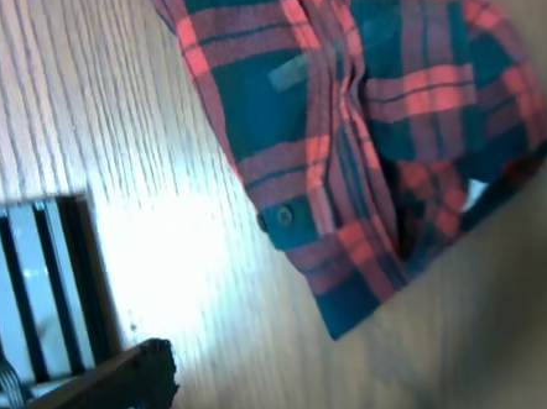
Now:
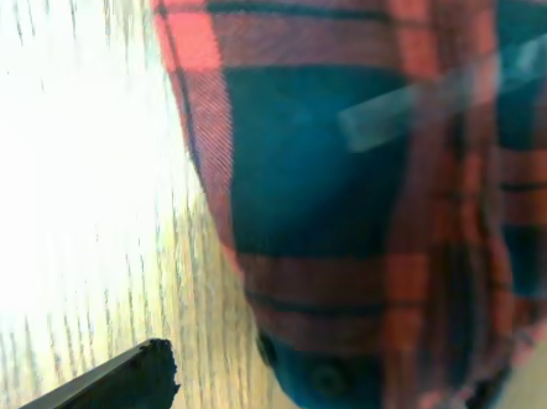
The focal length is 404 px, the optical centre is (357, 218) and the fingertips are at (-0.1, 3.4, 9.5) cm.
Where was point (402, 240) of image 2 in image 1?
[310, 131]
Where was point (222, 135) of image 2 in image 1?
[217, 105]
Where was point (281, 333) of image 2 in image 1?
[259, 199]
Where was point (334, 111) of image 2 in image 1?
[265, 74]
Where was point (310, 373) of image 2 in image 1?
[276, 216]
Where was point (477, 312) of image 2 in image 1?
[355, 157]
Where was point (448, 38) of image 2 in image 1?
[321, 26]
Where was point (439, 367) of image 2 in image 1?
[339, 191]
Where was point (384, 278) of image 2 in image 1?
[302, 151]
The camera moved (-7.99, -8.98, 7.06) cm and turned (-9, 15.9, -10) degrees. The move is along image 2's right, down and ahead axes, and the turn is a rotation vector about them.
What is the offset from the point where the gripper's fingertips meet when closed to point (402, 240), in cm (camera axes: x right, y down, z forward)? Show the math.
In image 1: (310, 131)
Lens distortion: small
Corrected for the turn = (310, 131) rotated by (9, -15.9, 10) degrees = (209, 34)
Parallax in y = 34 - 240 = -206 px
Pixels from centre = 34 - 218 = -184 px
Depth = (focal length × move down - pixels from centre × move ahead) / parallax = (404 × (-8.98) - (-184) × 7.06) / (-206) = (-3627.92 - (-1299.04)) / (-206) = -2328.88 / (-206) = 11.3 cm
Right of the camera = (x - centre x) × depth / focal length = (402 - 357) × 11.3 / 404 = 1.3 cm
Down from the camera = (y - centre y) × depth / focal length = (240 - 218) × 11.3 / 404 = 0.6 cm
Offset = (right, down, depth) - fingertips = (1.3, 0.6, 11.3) - (-0.1, 3.4, 9.5) = (1.4, -2.8, 1.8) cm
Between the fingers? no
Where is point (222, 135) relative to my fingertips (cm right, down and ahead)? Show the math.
In image 1: (217, 105)
Lens distortion: small
Corrected for the turn = (217, 105) rotated by (9, -15.9, 10) degrees = (93, -31)
Parallax in y = -31 - 135 = -166 px
Pixels from centre = -31 - 218 = -249 px
Depth = (focal length × move down - pixels from centre × move ahead) / parallax = (404 × (-8.98) - (-249) × 7.06) / (-166) = (-3627.92 - (-1757.94)) / (-166) = -1869.98 / (-166) = 11.3 cm
Right of the camera = (x - centre x) × depth / focal length = (222 - 357) × 11.3 / 404 = -3.8 cm
Down from the camera = (y - centre y) × depth / focal length = (135 - 218) × 11.3 / 404 = -2.3 cm
Offset = (right, down, depth) - fingertips = (-3.8, -2.3, 11.3) - (-0.1, 3.4, 9.5) = (-3.7, -5.7, 1.8) cm
Between the fingers? no
